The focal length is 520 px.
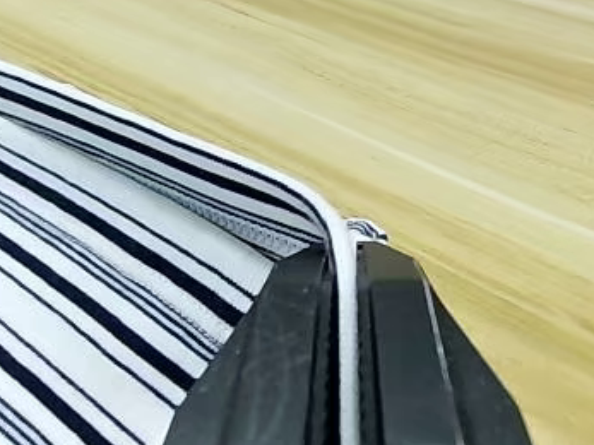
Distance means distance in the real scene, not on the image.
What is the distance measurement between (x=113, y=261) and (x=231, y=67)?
144 mm

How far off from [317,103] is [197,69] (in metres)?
0.066

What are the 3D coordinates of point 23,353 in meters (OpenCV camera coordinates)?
(-0.069, 0.034, 0.142)

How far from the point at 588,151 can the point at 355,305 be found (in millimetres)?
191

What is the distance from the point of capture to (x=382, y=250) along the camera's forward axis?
3.46 inches

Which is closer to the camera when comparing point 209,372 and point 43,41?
point 209,372

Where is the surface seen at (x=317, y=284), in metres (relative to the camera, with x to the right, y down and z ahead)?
(0.003, 0.009, 0.078)

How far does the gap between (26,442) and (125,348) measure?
0.094 feet

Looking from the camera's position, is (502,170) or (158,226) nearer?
(158,226)

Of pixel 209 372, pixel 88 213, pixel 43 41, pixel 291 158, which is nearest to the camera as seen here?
pixel 209 372

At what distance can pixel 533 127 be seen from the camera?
230mm

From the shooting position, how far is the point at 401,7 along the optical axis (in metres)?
0.320

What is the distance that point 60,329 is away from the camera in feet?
0.479

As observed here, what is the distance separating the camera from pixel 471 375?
0.063m

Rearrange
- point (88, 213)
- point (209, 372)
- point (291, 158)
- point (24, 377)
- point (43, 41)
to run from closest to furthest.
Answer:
1. point (209, 372)
2. point (24, 377)
3. point (88, 213)
4. point (291, 158)
5. point (43, 41)

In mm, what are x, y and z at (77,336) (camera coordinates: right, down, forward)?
(-57, 30, 144)

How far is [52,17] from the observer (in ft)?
1.002

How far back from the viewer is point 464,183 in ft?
0.667

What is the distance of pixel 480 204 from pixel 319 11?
17.9 centimetres

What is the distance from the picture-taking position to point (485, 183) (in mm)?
203

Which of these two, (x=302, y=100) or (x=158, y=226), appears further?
(x=302, y=100)

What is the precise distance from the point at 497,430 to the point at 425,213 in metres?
0.139

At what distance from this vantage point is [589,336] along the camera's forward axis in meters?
0.153
